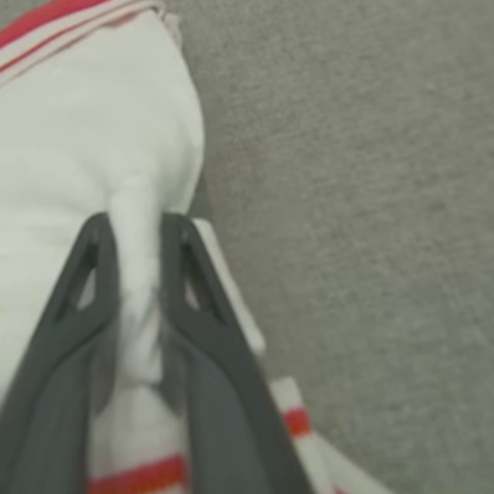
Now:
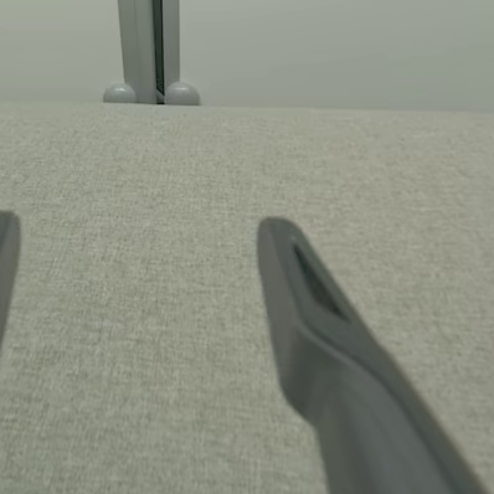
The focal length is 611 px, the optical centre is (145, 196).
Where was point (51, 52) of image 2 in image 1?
out of view
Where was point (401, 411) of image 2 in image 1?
on the gripper
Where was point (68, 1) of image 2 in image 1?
out of view
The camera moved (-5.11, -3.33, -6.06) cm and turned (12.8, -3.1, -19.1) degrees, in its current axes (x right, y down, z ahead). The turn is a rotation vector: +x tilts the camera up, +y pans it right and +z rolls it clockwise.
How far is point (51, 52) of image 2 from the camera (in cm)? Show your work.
In image 1: out of view, so can't triangulate
Estimated depth ≈ 68.4 cm
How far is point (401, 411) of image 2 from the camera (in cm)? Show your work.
In image 1: it moves with the camera, so can't triangulate
Estimated depth ≈ 7.0 cm
